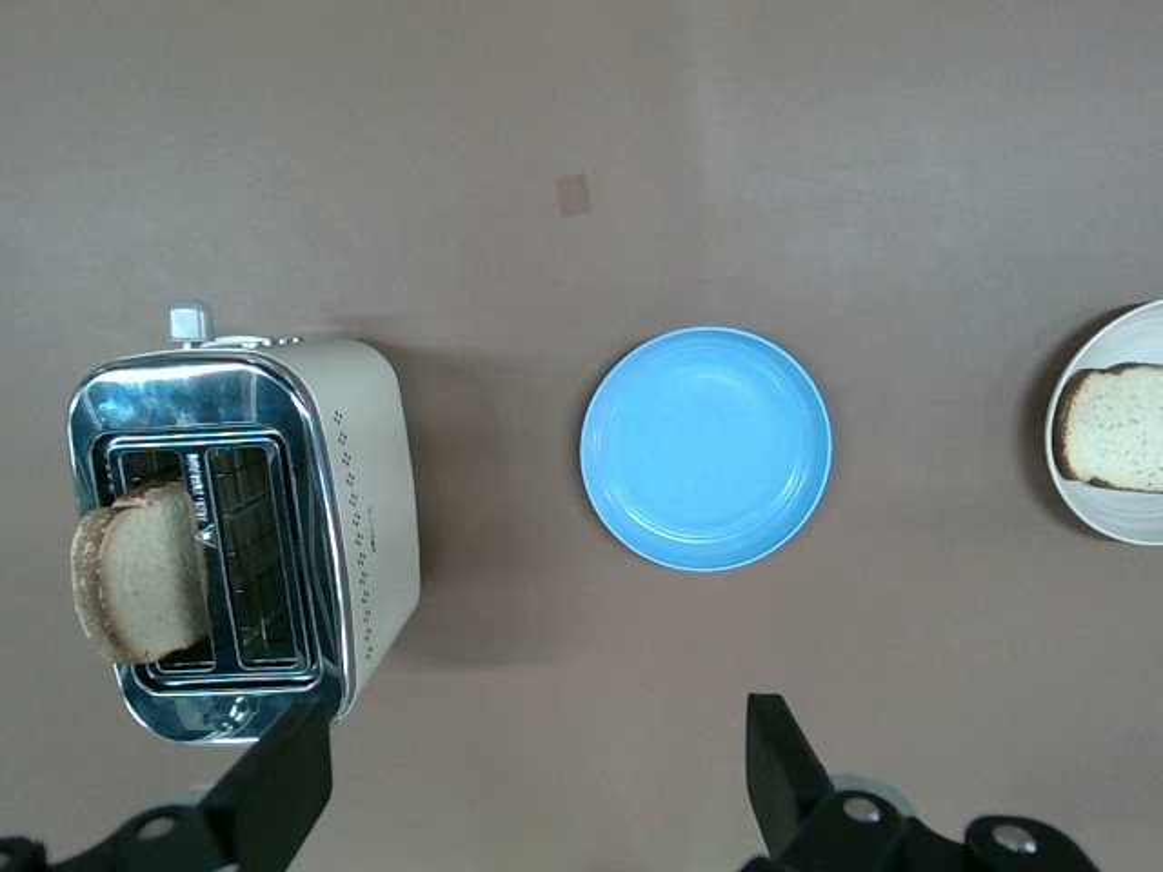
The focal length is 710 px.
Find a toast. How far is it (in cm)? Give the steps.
Position in the image: (142, 571)
Edges: (121, 496), (156, 660)
Apparent span = √((156 - 121)² + (660 - 496)²) = 168 px
Actual span ≈ 9.8 cm
Distance = focal length × actual span / apparent span = 710 × 9.8 / 168 = 41.4 cm
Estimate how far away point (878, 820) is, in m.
0.10
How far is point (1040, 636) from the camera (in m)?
0.61
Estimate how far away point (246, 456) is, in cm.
42.3
